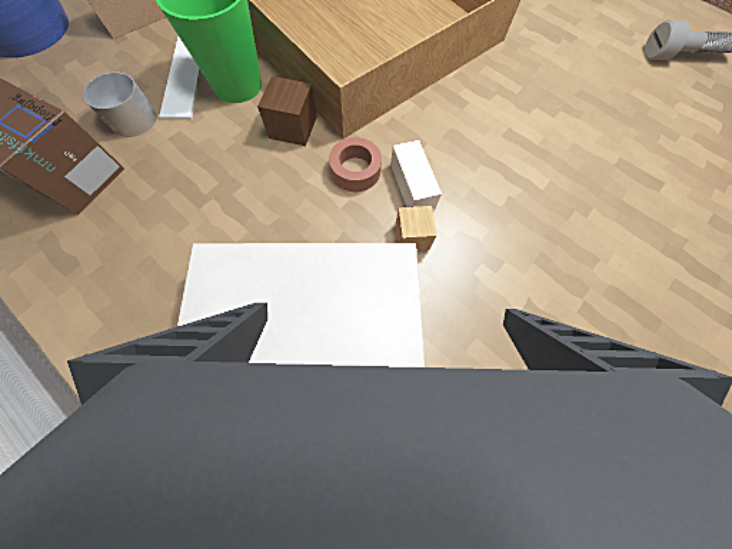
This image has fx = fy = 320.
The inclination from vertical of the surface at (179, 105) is 90 deg.
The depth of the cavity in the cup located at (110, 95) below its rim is 28mm.
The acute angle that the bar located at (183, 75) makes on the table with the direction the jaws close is 86 deg.
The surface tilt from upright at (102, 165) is 0 deg.
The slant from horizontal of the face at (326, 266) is 0 deg.
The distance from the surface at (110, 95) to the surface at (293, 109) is 204mm.
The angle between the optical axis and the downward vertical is 20 deg.
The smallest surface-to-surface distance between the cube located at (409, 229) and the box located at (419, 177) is 8mm.
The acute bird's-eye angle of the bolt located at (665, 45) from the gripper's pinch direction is 0 deg.
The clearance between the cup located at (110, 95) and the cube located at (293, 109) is 125mm.
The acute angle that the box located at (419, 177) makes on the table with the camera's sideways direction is 74 deg.
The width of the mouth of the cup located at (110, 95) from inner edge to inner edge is 46mm.
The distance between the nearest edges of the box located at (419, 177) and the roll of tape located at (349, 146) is 11mm.
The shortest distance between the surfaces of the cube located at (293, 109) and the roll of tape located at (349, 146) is 35mm.
